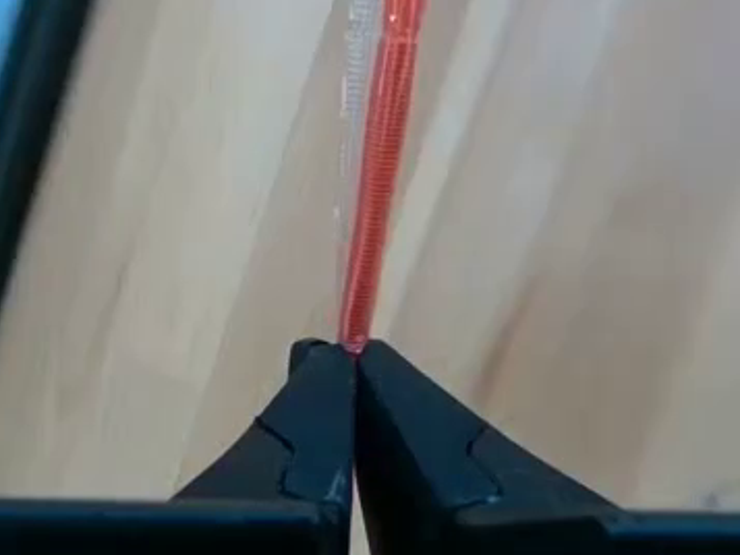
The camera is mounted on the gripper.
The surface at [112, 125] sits 25.3 centimetres from the camera.
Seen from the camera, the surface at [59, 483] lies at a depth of 25.9 centimetres.
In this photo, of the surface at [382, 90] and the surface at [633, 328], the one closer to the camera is the surface at [382, 90].
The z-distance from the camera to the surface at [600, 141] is 21.8 centimetres.
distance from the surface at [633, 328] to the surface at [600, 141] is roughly 5.8 centimetres
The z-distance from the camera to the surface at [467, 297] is 22.5 centimetres.
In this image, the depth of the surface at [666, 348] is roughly 21.4 centimetres.
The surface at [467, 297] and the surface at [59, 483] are 17.7 centimetres apart.
